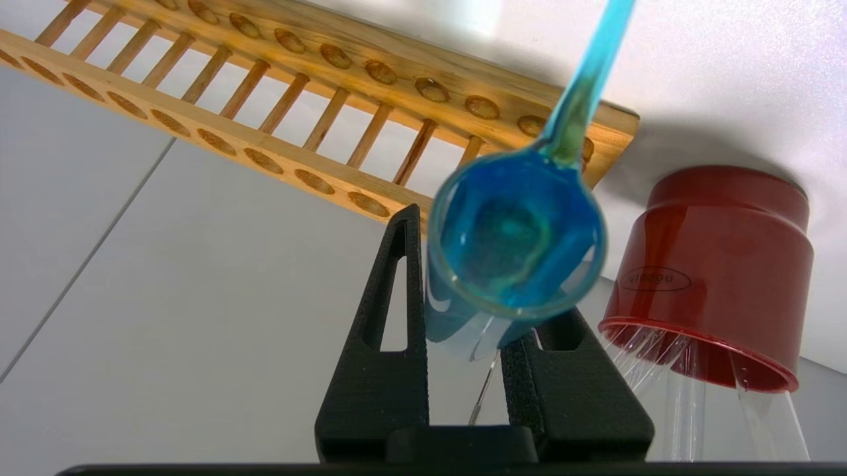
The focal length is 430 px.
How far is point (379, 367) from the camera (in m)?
0.078
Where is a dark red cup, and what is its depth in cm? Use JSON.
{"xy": [711, 277], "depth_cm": 18.4}
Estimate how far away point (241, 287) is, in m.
0.406
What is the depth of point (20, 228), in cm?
42.6
